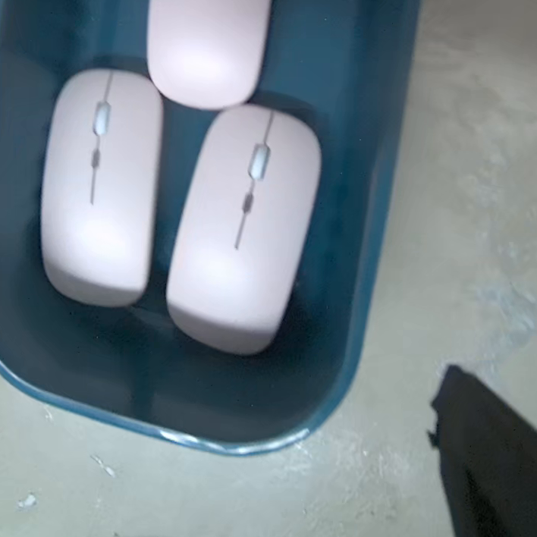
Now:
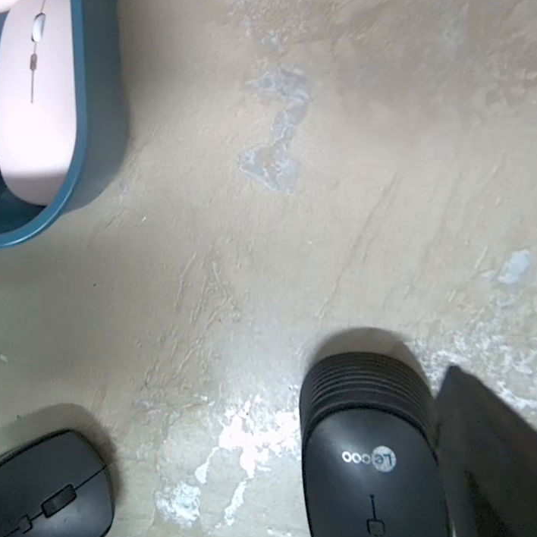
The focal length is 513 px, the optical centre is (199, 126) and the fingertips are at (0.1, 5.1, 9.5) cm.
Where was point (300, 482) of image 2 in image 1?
out of view
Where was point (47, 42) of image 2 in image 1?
[269, 184]
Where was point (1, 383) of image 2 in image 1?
[101, 493]
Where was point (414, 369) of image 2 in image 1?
out of view
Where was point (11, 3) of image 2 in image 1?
[219, 106]
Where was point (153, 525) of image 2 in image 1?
out of view
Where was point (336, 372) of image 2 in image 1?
out of view
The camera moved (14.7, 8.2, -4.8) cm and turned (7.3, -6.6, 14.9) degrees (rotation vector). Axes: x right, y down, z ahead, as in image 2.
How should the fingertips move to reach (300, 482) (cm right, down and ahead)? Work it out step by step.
In image 1: out of view, so can't triangulate
Depth by eye ≈ 24.5 cm
Right of the camera ≈ 4.8 cm
Down from the camera ≈ 15.9 cm
From the fingertips = (right, down, depth) − fingertips = (4.8, 15.9, 24.5) − (0.1, 5.1, 9.5) = (4.7, 10.8, 15.0) cm
If I closed now, would that point be between the fingertips? no
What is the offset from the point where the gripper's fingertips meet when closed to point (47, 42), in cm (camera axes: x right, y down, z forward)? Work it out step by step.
In image 1: (269, 184)
Lens distortion: small
With the camera's turn undone = (269, 184) rotated by (-7.3, 6.6, -14.9) degrees = (354, 224)
Shift in x = 354 − 47 = 307 px
Pixels from centre = 354 − 199 = 155 px
Depth = (focal length × move right − pixels from centre × move ahead) / shift = (513 × 14.7 − 155 × (-4.8)) / 307 = (7541.1 − (-744)) / 307 = 8285.1 / 307 = 27.0 cm
Right of the camera ≈ -8.0 cm
Down from the camera ≈ -4.1 cm
From the fingertips = (right, down, depth) − fingertips = (-8.0, -4.1, 27.0) − (0.1, 5.1, 9.5) = (-8.1, -9.2, 17.5) cm
If I closed now, would that point be between the fingertips? no
